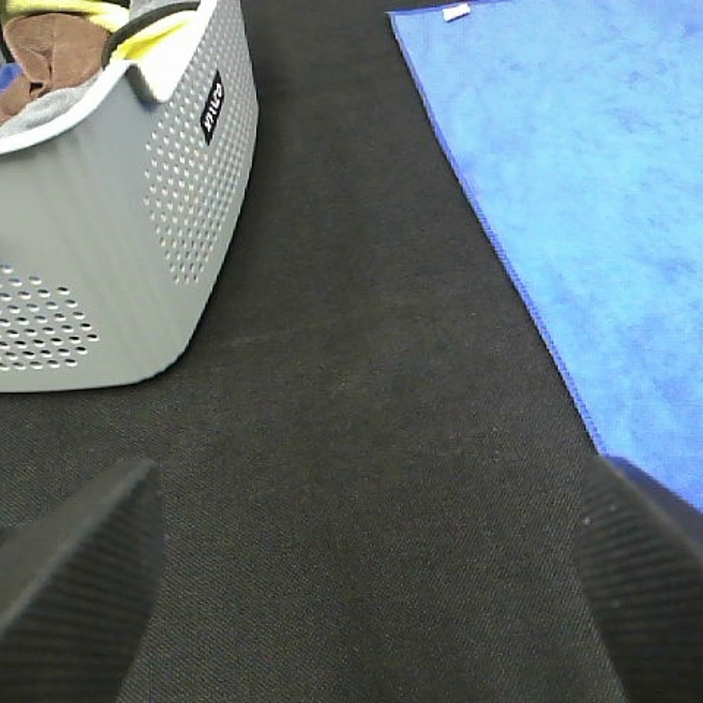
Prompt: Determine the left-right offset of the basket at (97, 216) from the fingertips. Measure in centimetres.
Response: left by 13.0

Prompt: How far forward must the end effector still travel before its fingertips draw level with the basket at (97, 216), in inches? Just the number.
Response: 10.0

